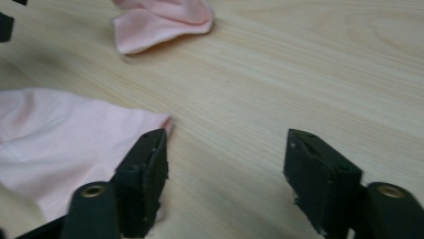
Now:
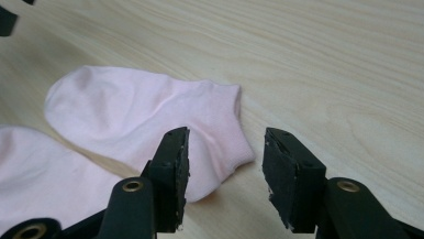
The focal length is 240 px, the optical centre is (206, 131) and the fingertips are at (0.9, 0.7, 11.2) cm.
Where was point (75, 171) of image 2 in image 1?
[98, 112]
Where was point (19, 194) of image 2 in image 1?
[46, 137]
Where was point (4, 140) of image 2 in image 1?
[27, 98]
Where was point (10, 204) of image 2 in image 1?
[38, 146]
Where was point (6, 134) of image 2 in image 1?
[28, 94]
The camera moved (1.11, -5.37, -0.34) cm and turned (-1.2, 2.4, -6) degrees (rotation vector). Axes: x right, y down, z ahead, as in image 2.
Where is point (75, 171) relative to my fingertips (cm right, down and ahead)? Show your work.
In image 1: (98, 112)
Lens distortion: small
With the camera's turn undone = (98, 112) rotated by (1.2, -2.4, 6) degrees = (88, 95)
Parallax in y = 95 - 171 = -76 px
Pixels from centre = 95 - 131 = -36 px
Depth = (focal length × move down - pixels from centre × move ahead) / parallax = (240 × (-5.37) - (-36) × (-0.34)) / (-76) = (-1288.8 - 12.24) / (-76) = -1301.04 / (-76) = 17.1 cm
Right of the camera = (x - centre x) × depth / focal length = (75 - 206) × 17.1 / 240 = -9.3 cm
Down from the camera = (y - centre y) × depth / focal length = (171 - 131) × 17.1 / 240 = 2.9 cm
Offset = (right, down, depth) - fingertips = (-9.3, 2.9, 17.1) - (0.9, 0.7, 11.2) = (-10.2, 2.2, 5.9) cm
Would closing now pinch that exact spot? no
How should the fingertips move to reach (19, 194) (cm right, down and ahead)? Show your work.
In image 1: (46, 137)
Lens distortion: small
With the camera's turn undone = (46, 137) rotated by (1.2, -2.4, 6) degrees = (32, 114)
Parallax in y = 114 - 194 = -80 px
Pixels from centre = 114 - 131 = -17 px
Depth = (focal length × move down - pixels from centre × move ahead) / parallax = (240 × (-5.37) - (-17) × (-0.34)) / (-80) = (-1288.8 - 5.78) / (-80) = -1294.58 / (-80) = 16.2 cm
Right of the camera ≈ -12.8 cm
Down from the camera ≈ 4.3 cm
Offset = (right, down, depth) - fingertips = (-12.8, 4.3, 16.2) - (0.9, 0.7, 11.2) = (-13.7, 3.6, 5.0) cm
Would closing now pinch that exact spot? no
